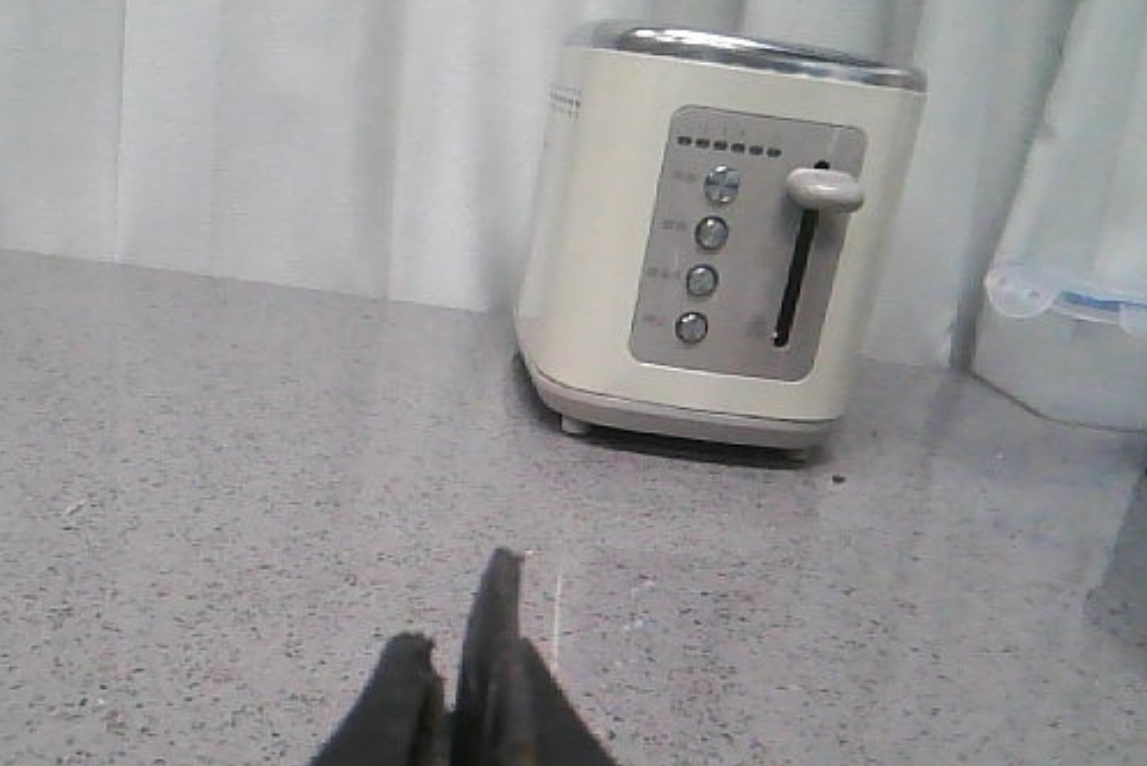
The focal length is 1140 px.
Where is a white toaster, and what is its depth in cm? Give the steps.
Location: (718, 188)
Endpoints: (682, 435), (746, 40)
Size in pixels = √((746 - 682)² + (435 - 40)²) = 400 px
Actual size ≈ 16.6 cm
Distance from the camera = focal length × actual size / size in pixels = 1140 × 16.6 / 400 = 47.3 cm
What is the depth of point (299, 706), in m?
0.30
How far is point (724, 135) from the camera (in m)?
0.47
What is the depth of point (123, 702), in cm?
28.8
